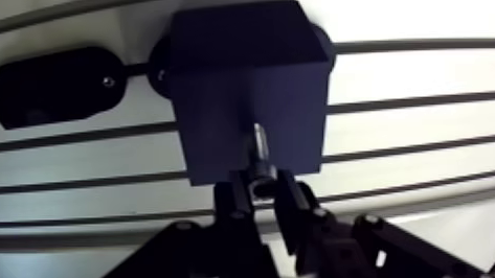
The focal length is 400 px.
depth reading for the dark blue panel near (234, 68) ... 17.9 cm.
